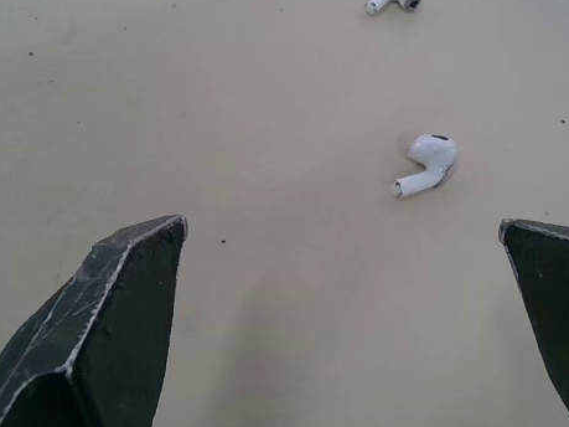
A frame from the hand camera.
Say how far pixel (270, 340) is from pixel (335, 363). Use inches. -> roughly 0.7 in
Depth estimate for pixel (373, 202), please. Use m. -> roughly 0.158 m
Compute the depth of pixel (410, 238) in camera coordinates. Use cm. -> roughly 15.2 cm
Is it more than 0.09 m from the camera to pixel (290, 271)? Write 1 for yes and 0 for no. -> 1
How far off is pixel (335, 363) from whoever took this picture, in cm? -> roughly 12.9 cm
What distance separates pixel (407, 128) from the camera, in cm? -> roughly 17.7 cm
